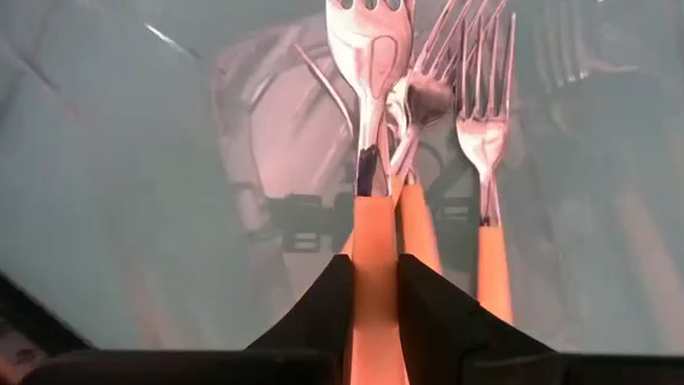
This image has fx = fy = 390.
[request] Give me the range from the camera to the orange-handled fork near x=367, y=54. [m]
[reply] 0.107
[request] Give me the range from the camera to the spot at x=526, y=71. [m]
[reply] 0.189
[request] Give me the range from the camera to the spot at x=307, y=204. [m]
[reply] 0.200
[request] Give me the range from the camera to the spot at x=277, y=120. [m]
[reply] 0.197
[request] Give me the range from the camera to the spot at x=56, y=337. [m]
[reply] 0.210
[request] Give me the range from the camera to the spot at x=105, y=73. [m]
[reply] 0.203
